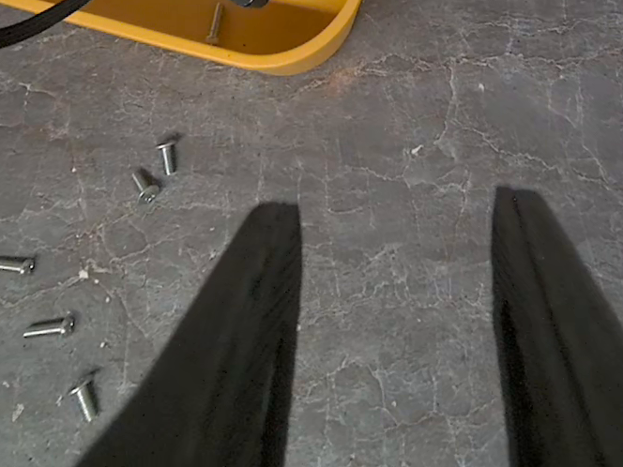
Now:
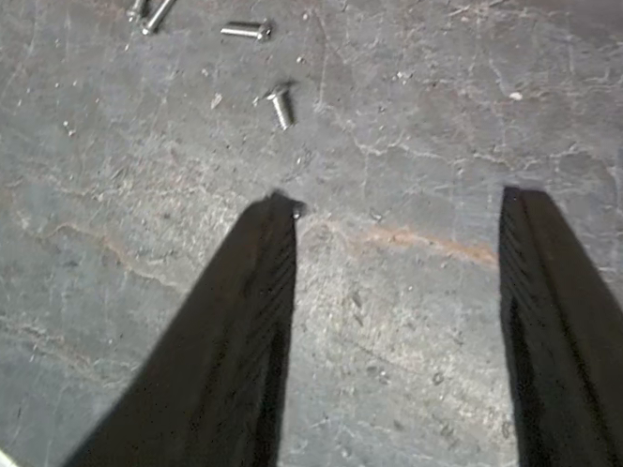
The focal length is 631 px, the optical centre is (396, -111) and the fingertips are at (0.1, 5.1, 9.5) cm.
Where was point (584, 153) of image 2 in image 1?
[353, 364]
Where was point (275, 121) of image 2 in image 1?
[79, 415]
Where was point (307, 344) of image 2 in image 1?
out of view
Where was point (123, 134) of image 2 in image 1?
out of view
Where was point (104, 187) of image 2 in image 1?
out of view
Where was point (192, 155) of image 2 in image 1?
out of view
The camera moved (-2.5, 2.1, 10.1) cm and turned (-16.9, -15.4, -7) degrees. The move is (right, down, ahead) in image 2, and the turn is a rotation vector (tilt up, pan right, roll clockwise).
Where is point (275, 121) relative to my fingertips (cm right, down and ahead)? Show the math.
Match in image 1: (79, 415)
Lens distortion: small, but non-square pixels can throw off triangulation
Depth ≈ 27.1 cm
Right of the camera ≈ -5.2 cm
Down from the camera ≈ 9.3 cm
Offset = (right, down, depth) - fingertips = (-5.2, 9.3, 27.1) - (0.1, 5.1, 9.5) = (-5.3, 4.2, 17.6) cm
If I closed now, would that point be between the fingertips? no
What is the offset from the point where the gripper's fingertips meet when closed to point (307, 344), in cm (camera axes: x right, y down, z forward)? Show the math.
Match in image 1: out of view, so can't triangulate
Depth ≈ 24.7 cm
Right of the camera ≈ -3.5 cm
Down from the camera ≈ 16.7 cm
Offset = (right, down, depth) - fingertips = (-3.5, 16.7, 24.7) - (0.1, 5.1, 9.5) = (-3.6, 11.6, 15.2) cm
If I closed now, would that point be between the fingertips? no
